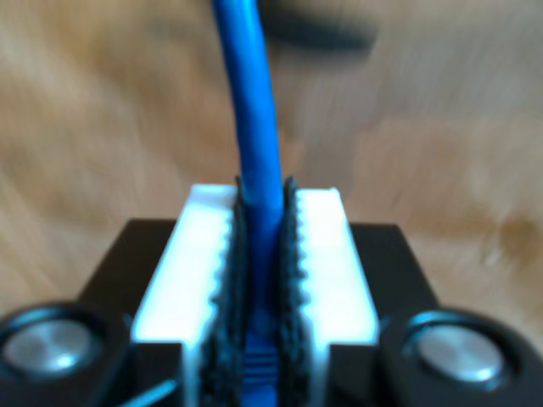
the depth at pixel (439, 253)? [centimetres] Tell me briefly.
Pixel (439, 253) is at a depth of 19.5 cm.

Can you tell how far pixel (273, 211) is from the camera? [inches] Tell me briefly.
Seen from the camera, pixel (273, 211) lies at a depth of 3.8 in.

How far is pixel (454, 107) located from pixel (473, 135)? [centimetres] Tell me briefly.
A string stretched from pixel (454, 107) to pixel (473, 135) would measure 1.2 cm.

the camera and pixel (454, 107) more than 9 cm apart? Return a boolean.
True

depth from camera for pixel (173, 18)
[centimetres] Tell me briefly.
From the viewpoint of this photo, pixel (173, 18) is 17.9 cm away.

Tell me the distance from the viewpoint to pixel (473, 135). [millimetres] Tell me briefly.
Pixel (473, 135) lies at roughly 181 mm from the camera.

